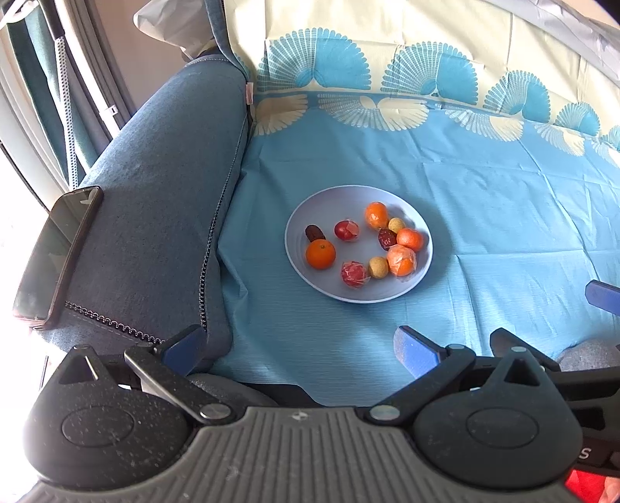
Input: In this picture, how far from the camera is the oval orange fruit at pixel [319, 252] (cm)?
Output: 36.1
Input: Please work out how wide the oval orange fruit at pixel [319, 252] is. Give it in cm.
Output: 3.8
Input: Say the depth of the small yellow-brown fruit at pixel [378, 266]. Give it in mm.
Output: 349
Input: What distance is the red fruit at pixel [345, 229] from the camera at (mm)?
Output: 383
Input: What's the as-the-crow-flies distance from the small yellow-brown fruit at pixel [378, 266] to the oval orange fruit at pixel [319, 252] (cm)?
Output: 7.5
